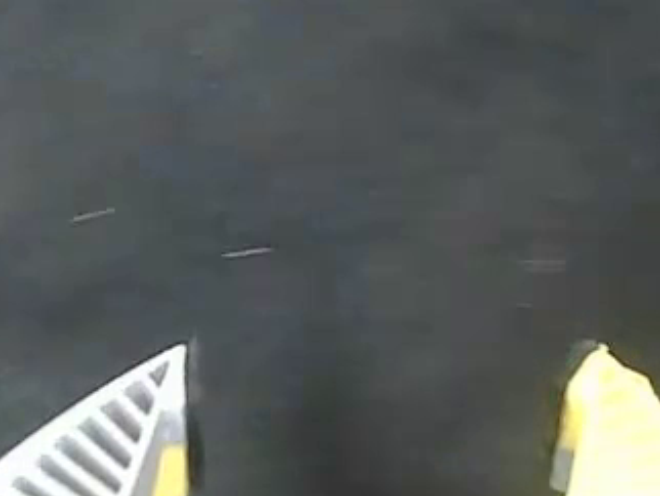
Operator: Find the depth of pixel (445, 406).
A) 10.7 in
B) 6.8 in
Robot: B)
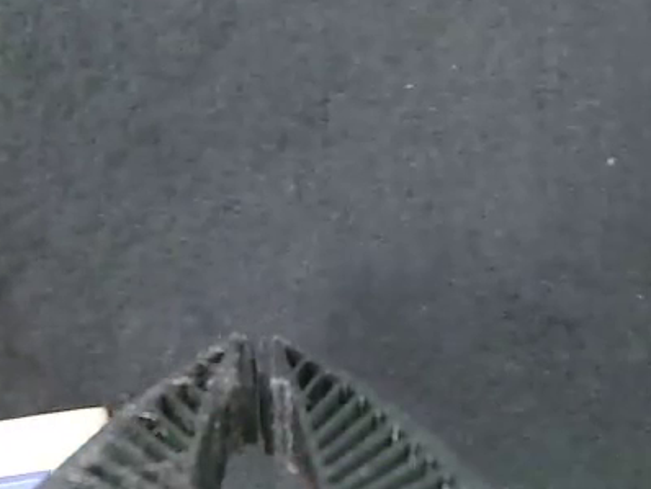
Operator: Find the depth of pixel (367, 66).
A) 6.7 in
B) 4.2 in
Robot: A)
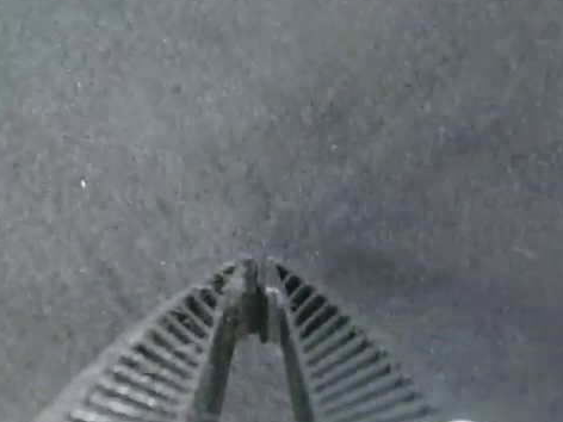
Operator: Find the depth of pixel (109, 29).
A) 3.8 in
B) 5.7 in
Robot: B)
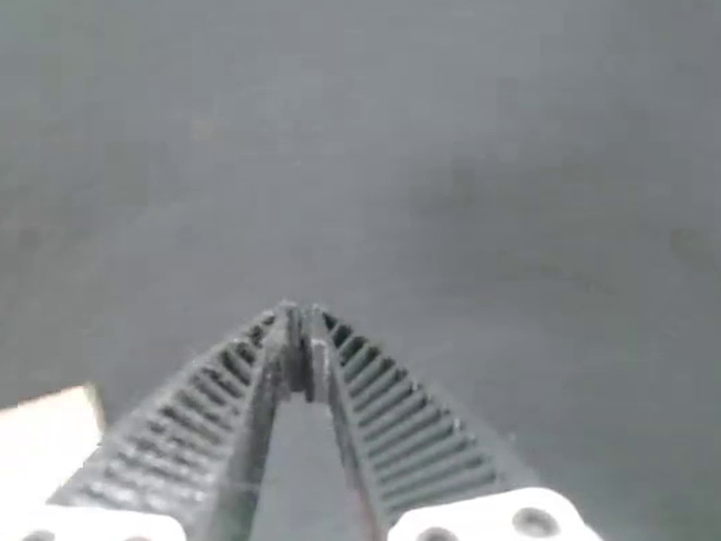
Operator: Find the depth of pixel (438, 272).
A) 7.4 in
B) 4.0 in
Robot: A)
